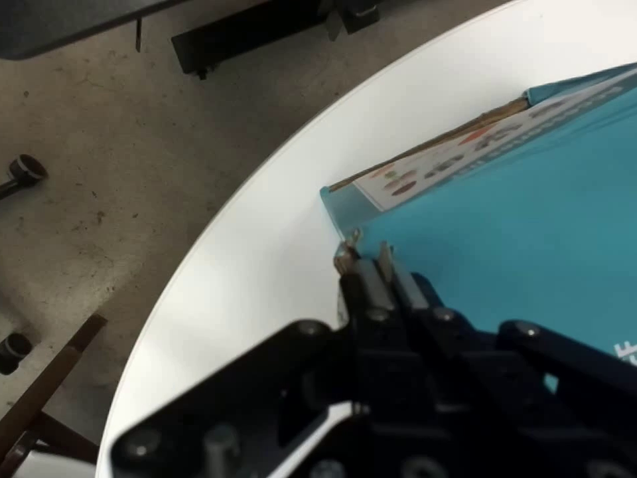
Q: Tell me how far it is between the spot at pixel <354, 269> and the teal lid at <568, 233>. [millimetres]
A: Roughly 73 mm.
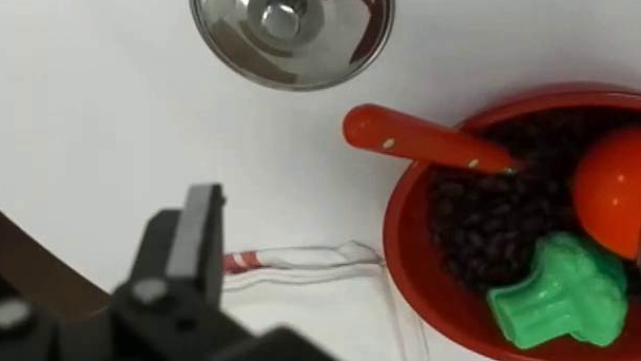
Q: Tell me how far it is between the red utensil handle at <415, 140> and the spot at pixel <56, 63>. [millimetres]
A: Roughly 210 mm.
